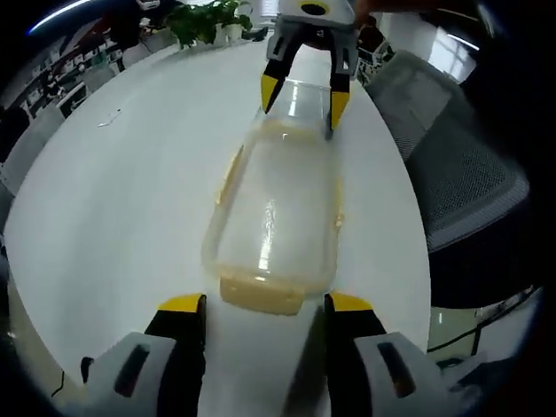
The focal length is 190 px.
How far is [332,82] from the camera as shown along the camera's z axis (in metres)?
0.168

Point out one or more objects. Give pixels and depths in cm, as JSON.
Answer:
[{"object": "table", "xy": [119, 198], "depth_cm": 16.8}]

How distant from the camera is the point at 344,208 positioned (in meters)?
0.179

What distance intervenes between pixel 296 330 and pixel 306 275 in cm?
4.6

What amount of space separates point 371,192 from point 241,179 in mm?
143

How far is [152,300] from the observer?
0.395 ft

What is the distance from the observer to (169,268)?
13.8cm

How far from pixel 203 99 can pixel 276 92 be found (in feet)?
0.554

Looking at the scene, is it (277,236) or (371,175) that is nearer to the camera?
(277,236)

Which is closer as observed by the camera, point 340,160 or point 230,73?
point 340,160

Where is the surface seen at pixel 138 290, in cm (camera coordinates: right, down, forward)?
(-12.5, 7.4, 12.2)

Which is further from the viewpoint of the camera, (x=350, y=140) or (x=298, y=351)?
(x=350, y=140)

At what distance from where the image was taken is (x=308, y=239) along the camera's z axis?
0.161 meters

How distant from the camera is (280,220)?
0.168 m

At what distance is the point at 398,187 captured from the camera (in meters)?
0.201

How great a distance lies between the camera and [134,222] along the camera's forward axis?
15.5 centimetres

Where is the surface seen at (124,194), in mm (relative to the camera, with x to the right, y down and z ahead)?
(-186, -17, 171)

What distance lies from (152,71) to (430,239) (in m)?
0.919
